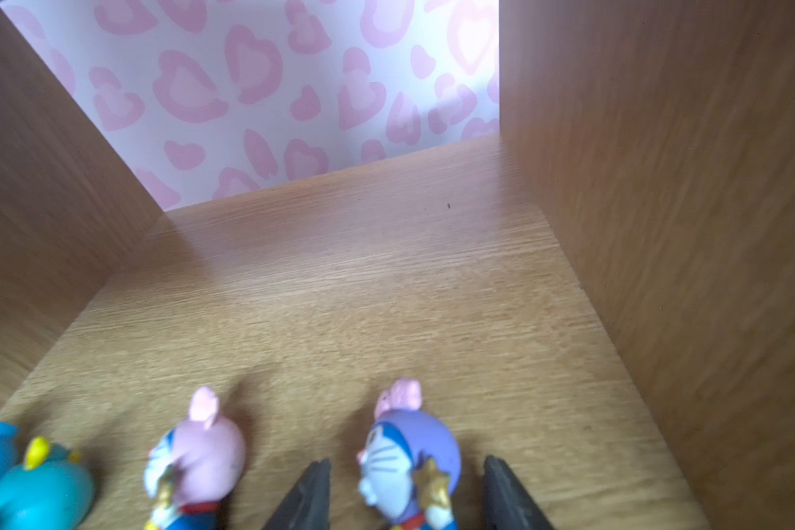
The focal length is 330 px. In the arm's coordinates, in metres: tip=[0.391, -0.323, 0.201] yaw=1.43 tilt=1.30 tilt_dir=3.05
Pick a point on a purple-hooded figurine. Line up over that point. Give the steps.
Purple-hooded figurine: at (411, 470)
Where the gripper would land: (405, 475)
Gap right in the picture ≈ 0.004 m
Gap up in the picture ≈ -0.005 m
Picture right, in the arm's axes = (cos(yaw), sin(yaw)) = (cos(1.43), sin(1.43)) = (0.140, 0.990)
Picture up, in the arm's axes = (-sin(yaw), cos(yaw)) = (-0.990, 0.140)
Move = gap right × picture right + gap up × picture up = 0.004 × (0.140, 0.990) + (-0.005) × (-0.990, 0.140) = (0.006, 0.003) m
Goal = tip + move = (0.391, -0.323) + (0.006, 0.003) = (0.397, -0.320) m
Distance to move = √(0.006² + 0.003²) = 0.007 m
Lined up before moving (within 0.02 m)? 0.007 < 0.02, so yes
